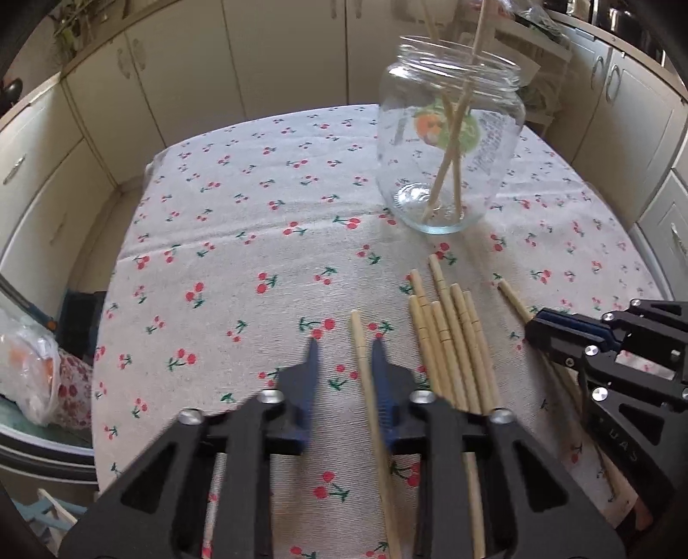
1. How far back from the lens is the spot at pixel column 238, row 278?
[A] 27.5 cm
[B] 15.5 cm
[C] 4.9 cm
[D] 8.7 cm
B
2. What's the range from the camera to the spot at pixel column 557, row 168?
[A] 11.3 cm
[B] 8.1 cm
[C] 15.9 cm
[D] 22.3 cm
D
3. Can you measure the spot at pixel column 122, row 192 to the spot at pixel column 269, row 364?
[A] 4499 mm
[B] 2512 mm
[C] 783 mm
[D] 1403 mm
D
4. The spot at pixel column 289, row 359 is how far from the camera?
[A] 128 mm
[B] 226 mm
A
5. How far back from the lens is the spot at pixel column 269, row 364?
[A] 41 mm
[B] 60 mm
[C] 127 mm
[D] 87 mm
C
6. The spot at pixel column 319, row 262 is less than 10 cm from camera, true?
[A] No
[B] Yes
A
